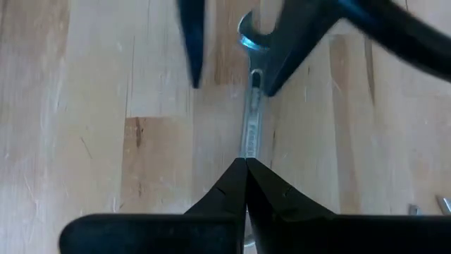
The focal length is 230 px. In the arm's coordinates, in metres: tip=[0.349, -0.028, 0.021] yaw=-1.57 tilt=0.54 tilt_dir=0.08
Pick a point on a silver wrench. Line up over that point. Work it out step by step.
Silver wrench: at (249, 127)
Going straight down, the gripper lands at: (246, 169)
Error right in the picture ≈ 0.002 m
Error up in the picture ≈ 0.025 m
Picture right, in the arm's axes = (cos(yaw), sin(yaw)) = (cos(-1.57), sin(-1.57)) = (0.001, -1.000)
Picture up, in the arm's axes = (-sin(yaw), cos(yaw)) = (1.000, 0.001)
Move = error right * picture right + error up * picture up = 0.002 * (0.001, -1.000) + 0.025 * (1.000, 0.001) = (0.025, -0.002) m
Goal = tip + move = (0.349, -0.028) + (0.025, -0.002) = (0.374, -0.030) m
Distance to move = sqrt(0.025^2 + (-0.002)^2) = 0.025 m
Lined up before moving (within 0.02 m)? 0.025 >= 0.02, so no
